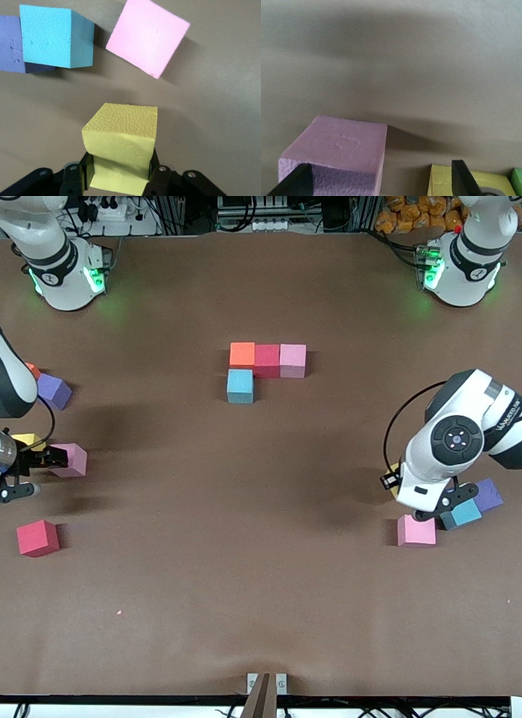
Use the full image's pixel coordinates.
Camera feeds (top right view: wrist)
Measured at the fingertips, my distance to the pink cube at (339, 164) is 1.4 inches.
